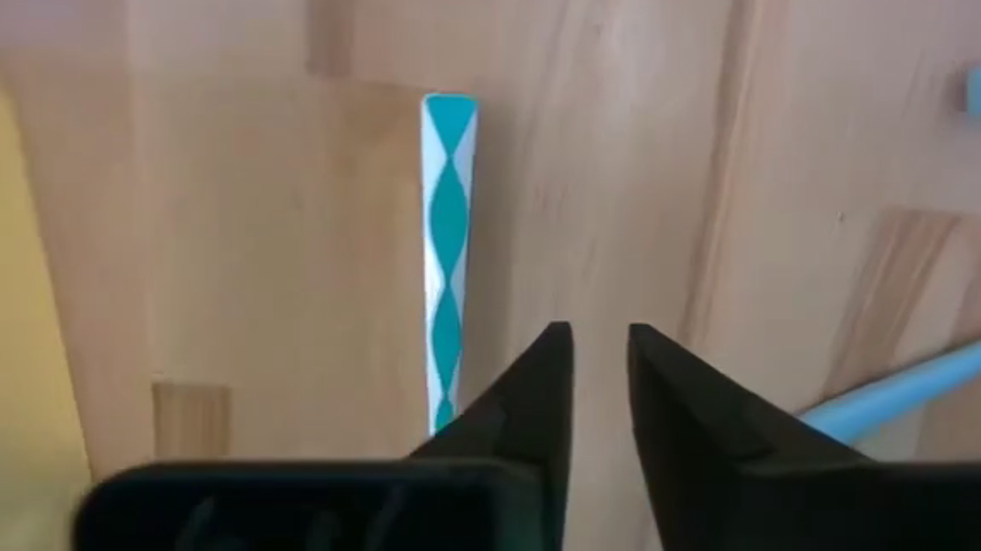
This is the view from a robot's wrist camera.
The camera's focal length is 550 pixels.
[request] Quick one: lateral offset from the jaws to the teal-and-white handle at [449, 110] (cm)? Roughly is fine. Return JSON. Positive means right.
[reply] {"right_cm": -4}
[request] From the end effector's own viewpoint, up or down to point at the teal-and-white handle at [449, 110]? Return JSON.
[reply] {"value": "up"}
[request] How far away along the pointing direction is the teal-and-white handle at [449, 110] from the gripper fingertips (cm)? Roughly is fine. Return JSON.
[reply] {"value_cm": 5}
